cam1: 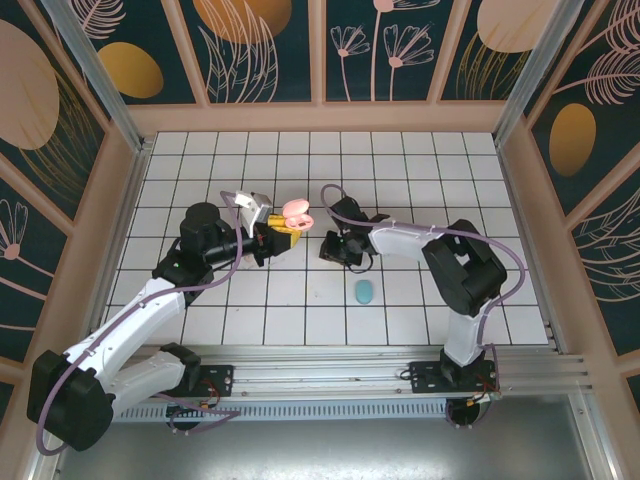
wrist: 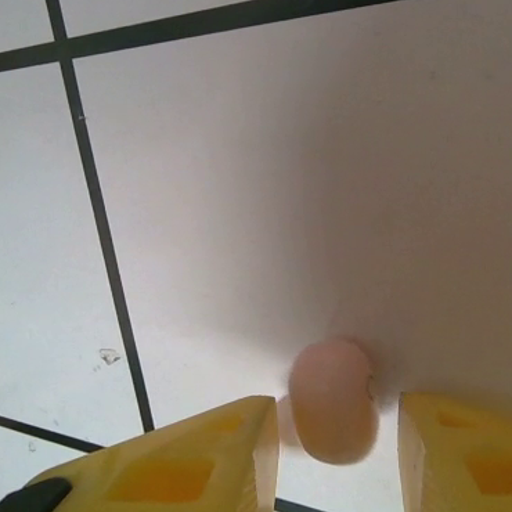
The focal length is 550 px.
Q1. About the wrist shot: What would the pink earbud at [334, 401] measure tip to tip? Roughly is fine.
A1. I make the pink earbud at [334, 401] about 2 cm.

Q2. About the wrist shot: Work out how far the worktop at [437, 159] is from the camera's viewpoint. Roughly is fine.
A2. 8 cm from the camera.

